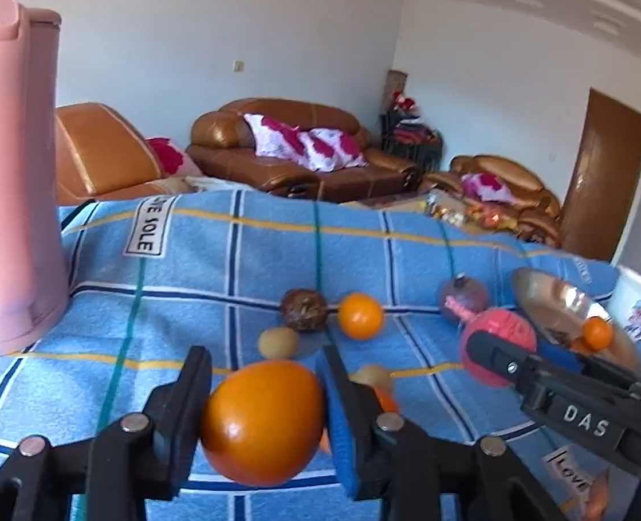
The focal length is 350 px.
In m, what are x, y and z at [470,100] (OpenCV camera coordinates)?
(1.933, -1.957, 3.756)

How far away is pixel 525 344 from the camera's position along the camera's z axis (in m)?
0.176

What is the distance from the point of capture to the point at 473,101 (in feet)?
12.300

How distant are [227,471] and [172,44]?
2634 millimetres

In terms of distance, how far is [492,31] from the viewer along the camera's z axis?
3316 mm

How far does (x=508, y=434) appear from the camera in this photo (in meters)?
0.212

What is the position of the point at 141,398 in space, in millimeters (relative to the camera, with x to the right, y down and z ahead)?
(-104, 83, 177)

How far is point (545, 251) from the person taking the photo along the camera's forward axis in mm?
449

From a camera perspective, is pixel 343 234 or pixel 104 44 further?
pixel 104 44

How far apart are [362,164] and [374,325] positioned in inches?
118.60

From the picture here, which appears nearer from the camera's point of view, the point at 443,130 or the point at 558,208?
the point at 558,208

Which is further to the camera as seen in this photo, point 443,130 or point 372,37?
point 443,130

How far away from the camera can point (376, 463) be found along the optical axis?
0.068 m

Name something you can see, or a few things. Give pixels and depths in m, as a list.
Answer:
- orange (263, 421): 0.083 m

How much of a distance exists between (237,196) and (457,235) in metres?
0.255

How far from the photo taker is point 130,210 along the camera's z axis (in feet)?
0.953

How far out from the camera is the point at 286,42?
2729 mm

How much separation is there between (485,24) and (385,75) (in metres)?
1.600
